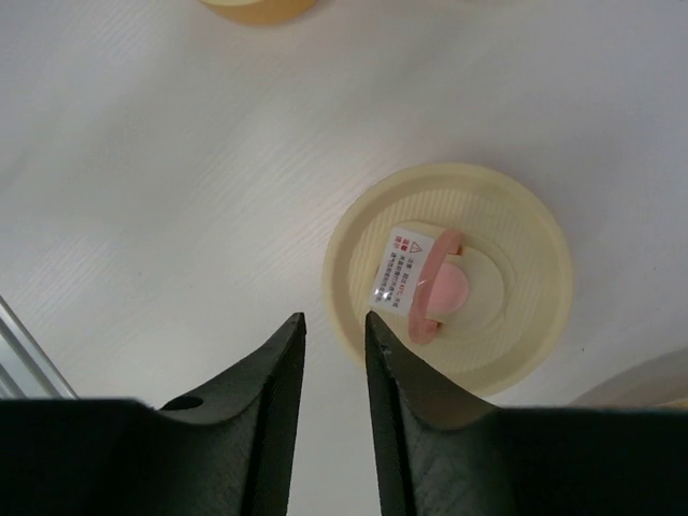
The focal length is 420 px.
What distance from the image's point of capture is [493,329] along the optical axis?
0.639ft

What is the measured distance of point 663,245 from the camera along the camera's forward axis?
23.4cm

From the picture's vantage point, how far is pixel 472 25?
237 millimetres

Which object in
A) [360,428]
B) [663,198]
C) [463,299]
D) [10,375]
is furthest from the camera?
[10,375]

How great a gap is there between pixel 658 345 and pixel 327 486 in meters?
0.234

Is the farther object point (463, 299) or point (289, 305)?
point (289, 305)

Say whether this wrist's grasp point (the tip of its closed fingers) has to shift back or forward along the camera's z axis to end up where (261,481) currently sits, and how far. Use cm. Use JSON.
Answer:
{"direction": "back", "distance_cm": 8.2}

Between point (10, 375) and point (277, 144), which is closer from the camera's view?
point (277, 144)

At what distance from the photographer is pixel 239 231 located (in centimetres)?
28.6

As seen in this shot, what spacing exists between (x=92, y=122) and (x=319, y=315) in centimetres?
21.1

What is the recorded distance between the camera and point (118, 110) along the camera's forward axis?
29.0 cm

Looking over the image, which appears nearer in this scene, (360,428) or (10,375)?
(360,428)

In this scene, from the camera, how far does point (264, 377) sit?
0.288ft

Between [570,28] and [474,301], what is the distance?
162 mm

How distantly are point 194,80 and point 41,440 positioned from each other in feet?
0.944

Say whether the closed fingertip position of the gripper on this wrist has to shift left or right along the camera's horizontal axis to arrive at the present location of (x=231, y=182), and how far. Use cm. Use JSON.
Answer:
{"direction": "left", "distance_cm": 7.1}

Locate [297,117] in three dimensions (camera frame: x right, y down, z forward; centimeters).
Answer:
(-2.9, -9.1, 26.5)

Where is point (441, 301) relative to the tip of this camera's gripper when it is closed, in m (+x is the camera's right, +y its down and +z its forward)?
(0.049, -0.001, 0.048)

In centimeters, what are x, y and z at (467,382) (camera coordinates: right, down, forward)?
(6.0, 5.9, 20.4)

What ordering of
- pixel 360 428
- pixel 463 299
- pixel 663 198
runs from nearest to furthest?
pixel 463 299, pixel 663 198, pixel 360 428

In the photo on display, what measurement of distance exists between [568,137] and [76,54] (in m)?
0.326

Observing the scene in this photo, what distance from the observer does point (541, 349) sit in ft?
0.630

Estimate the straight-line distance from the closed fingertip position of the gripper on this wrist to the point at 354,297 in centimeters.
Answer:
5.7

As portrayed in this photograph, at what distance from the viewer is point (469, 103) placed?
9.59 inches

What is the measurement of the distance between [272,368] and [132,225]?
0.254 metres

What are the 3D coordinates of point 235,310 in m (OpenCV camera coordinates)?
(-0.076, 0.034, 0.296)

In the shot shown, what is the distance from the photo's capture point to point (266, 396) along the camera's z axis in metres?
0.078
